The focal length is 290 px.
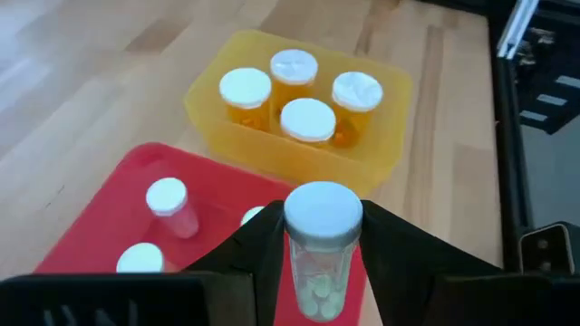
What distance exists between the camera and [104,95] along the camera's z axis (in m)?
0.332

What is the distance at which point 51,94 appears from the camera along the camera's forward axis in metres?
0.326

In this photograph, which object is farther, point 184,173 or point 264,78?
point 264,78

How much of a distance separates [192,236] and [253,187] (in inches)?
2.95

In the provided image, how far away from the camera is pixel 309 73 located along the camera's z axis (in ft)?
0.898

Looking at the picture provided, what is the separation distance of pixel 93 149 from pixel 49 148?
0.139ft

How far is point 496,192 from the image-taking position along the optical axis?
0.304 metres

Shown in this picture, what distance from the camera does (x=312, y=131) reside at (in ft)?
0.769

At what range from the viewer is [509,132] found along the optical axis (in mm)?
352

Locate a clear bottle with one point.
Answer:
(321,249)

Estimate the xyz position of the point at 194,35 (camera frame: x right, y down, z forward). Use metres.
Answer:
(-0.135, -0.180, 0.401)

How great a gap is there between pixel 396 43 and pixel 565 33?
288 millimetres

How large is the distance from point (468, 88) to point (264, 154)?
0.306 m

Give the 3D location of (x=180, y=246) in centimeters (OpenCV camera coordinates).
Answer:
(-9.4, 6.8, 24.7)

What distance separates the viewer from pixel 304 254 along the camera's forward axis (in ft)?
0.330

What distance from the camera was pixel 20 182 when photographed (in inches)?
10.54

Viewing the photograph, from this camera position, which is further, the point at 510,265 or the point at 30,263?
the point at 510,265

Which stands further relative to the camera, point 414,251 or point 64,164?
point 64,164
